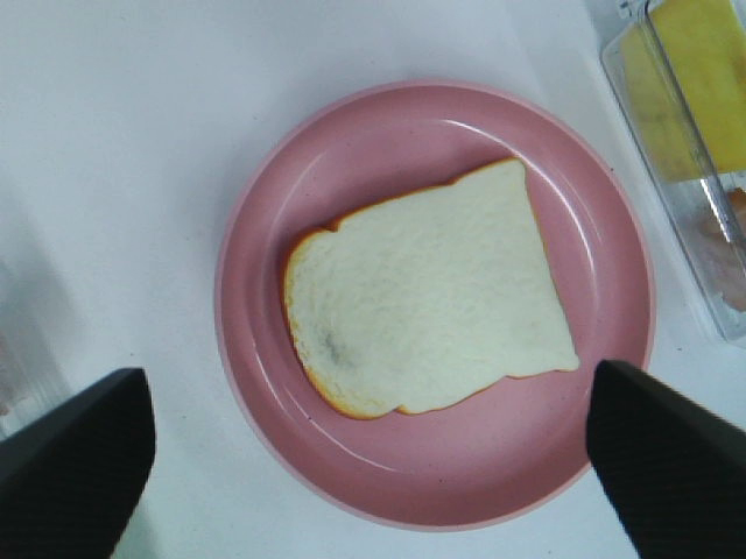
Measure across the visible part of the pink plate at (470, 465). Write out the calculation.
Real size: about 20.7 cm
Opposite edges: (321, 494), (541, 110)
Apparent size = sqrt((541 - 321)^2 + (494 - 110)^2) = 443 px
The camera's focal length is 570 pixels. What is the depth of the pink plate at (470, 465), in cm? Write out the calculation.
Depth = focal length * real size / apparent size = 570 * 20.7 / 443 = 26.6 cm
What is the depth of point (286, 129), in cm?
29.4
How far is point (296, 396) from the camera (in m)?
0.282
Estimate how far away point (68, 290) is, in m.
0.281
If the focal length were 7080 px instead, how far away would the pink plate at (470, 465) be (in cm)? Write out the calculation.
Depth = focal length * real size / apparent size = 7080 * 20.7 / 443 = 330.8 cm
